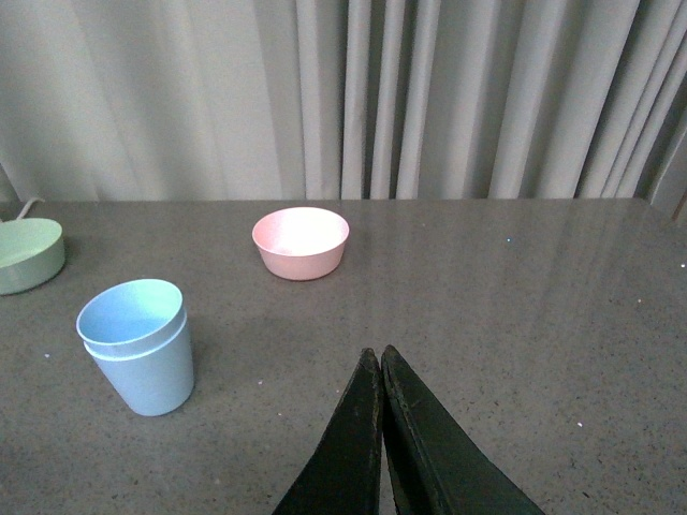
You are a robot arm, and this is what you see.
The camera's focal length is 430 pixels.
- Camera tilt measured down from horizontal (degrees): 32
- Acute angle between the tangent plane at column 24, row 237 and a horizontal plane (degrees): 48
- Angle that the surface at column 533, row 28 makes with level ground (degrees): 87
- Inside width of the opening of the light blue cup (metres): 0.071
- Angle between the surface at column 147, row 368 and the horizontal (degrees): 83
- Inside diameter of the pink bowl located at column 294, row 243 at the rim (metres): 0.114
